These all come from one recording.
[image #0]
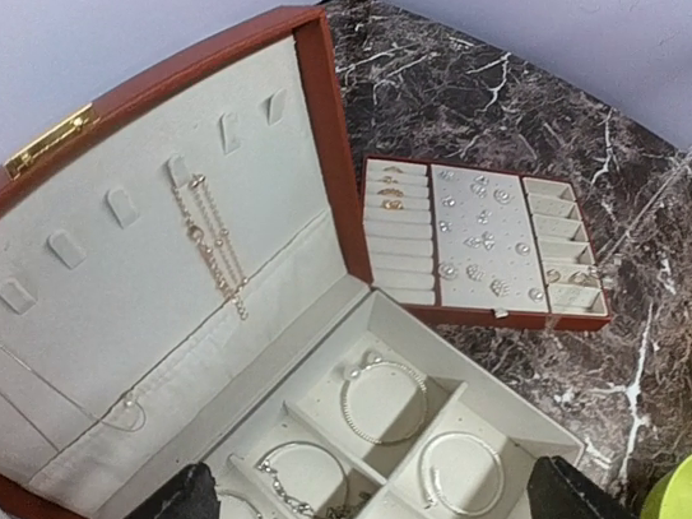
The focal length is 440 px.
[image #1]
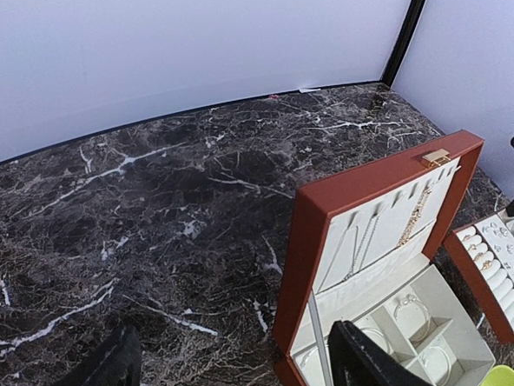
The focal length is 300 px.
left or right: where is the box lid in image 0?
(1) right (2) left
(2) left
